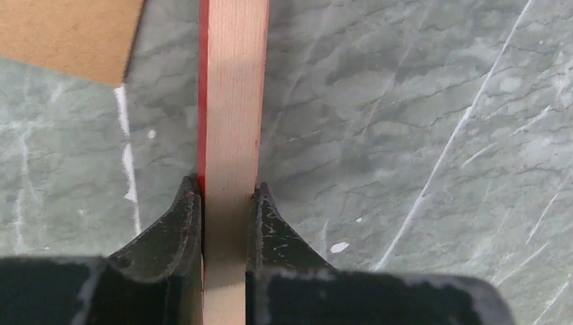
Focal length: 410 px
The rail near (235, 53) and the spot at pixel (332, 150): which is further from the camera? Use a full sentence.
Given the rail near (235, 53) and the spot at pixel (332, 150), the farther one from the lens is the spot at pixel (332, 150).
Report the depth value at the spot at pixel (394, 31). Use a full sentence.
In this image, the depth of the spot at pixel (394, 31) is roughly 14.7 cm.
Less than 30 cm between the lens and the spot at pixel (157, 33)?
Yes.
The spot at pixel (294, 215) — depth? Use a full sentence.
The spot at pixel (294, 215) is at a depth of 17.1 cm.
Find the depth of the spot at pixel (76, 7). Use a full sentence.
From the viewpoint of this photo, the spot at pixel (76, 7) is 11.1 cm away.
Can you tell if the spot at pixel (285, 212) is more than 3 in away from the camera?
Yes.
